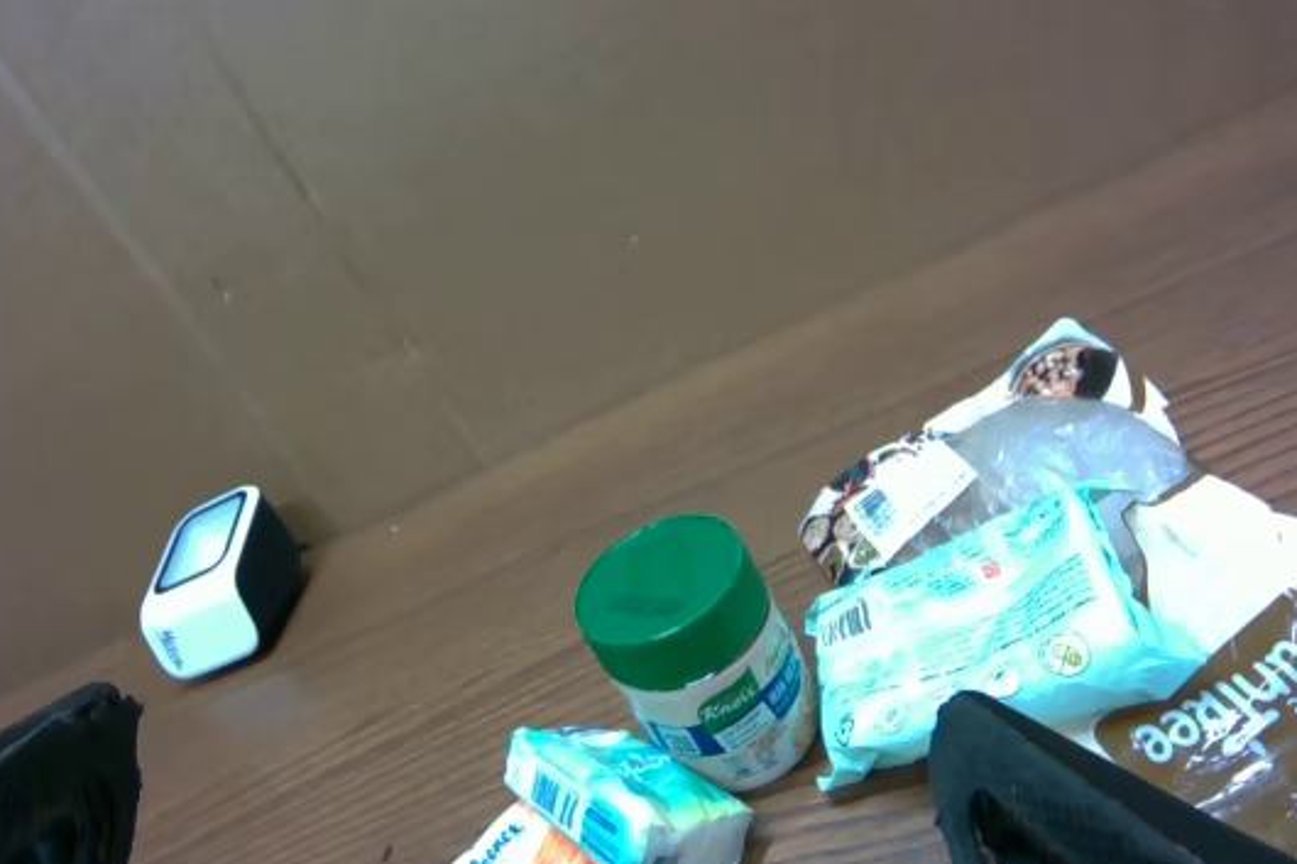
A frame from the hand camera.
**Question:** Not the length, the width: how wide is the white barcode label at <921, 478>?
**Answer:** 50 mm

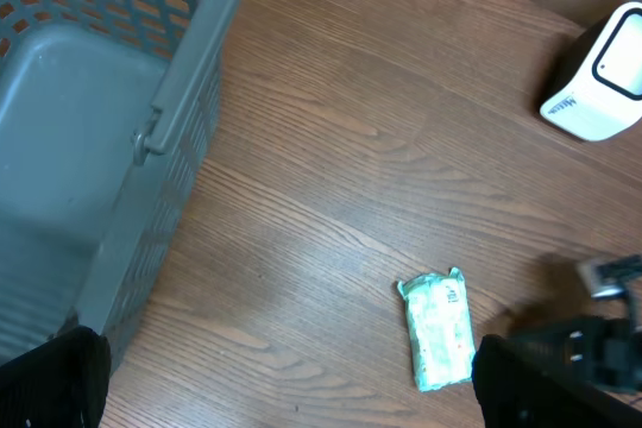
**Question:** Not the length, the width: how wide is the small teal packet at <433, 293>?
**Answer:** 69 mm

